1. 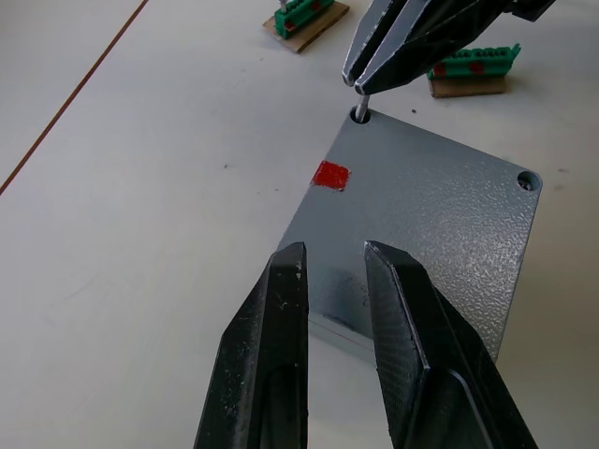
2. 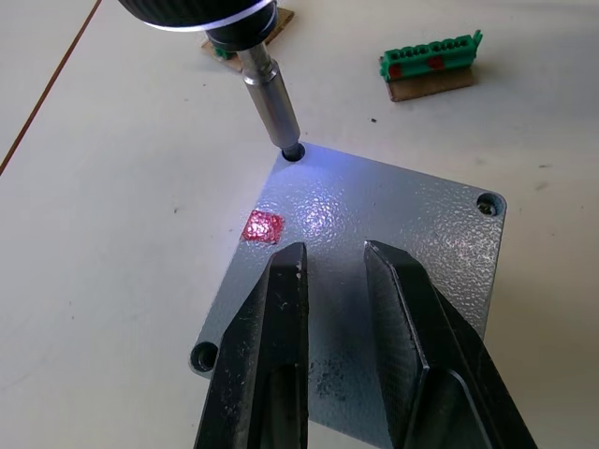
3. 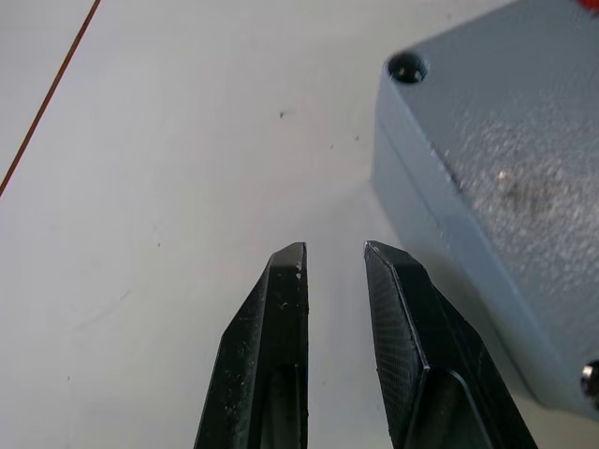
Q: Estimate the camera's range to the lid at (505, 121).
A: About 0.071 m.
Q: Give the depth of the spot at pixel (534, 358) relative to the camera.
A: Close to 0.066 m.
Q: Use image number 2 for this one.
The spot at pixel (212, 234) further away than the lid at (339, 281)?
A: yes
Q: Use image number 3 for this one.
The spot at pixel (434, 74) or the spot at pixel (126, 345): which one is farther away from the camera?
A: The spot at pixel (126, 345) is deeper.
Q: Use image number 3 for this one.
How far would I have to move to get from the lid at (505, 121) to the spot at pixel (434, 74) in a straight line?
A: Around 0.016 m, point to point.
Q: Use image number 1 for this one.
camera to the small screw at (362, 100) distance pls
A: Maybe 0.130 m.
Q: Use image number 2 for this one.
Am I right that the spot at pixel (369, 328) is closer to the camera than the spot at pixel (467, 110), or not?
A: yes
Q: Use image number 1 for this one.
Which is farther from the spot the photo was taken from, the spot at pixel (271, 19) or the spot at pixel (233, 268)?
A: The spot at pixel (271, 19), I'd say.
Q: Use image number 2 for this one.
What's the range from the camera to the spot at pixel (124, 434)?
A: 0.143 m from the camera.
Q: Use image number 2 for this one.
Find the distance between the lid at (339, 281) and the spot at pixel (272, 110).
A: I'd say 0.052 m.
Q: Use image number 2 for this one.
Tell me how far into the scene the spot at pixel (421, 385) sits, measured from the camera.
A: Estimated at 0.061 m.
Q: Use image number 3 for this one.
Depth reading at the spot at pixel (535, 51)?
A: Roughly 0.074 m from the viewpoint.
